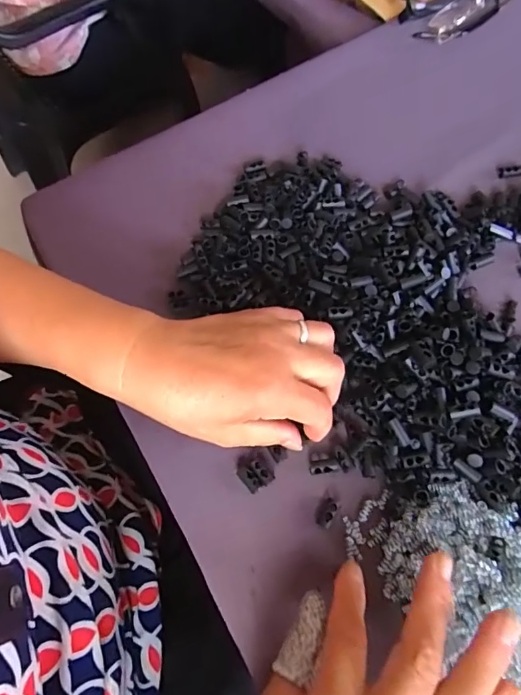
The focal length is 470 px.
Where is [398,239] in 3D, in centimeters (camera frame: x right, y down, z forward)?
(10.6, -8.4, 35.8)

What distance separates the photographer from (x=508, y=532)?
0.946ft

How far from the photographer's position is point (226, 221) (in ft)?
1.215

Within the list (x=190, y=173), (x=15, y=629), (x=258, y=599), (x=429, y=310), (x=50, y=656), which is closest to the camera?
(x=15, y=629)

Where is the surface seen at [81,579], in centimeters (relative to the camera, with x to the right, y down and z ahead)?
(-10.7, 13.7, 28.3)

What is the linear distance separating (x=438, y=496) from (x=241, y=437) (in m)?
0.129

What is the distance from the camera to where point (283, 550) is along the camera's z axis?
0.304 m

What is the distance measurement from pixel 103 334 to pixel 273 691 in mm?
209

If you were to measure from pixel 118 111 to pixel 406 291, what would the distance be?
2.412 feet

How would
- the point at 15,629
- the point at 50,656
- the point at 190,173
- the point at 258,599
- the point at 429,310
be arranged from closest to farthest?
1. the point at 15,629
2. the point at 50,656
3. the point at 258,599
4. the point at 429,310
5. the point at 190,173

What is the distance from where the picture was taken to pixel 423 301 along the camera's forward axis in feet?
1.113

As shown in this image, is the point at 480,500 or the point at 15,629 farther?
the point at 480,500

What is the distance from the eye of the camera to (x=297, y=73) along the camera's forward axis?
448 mm

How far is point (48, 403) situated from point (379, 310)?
0.958 feet

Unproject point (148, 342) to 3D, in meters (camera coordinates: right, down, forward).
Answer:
(-0.065, -0.003, 0.270)

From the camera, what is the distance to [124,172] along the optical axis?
0.406 meters

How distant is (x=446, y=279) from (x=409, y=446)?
12.6cm

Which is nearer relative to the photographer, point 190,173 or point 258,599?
point 258,599

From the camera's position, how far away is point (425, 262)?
343 mm

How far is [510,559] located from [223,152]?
0.365 meters

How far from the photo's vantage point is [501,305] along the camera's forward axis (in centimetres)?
35.6

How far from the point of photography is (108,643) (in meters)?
0.291

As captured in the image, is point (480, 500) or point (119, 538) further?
point (119, 538)
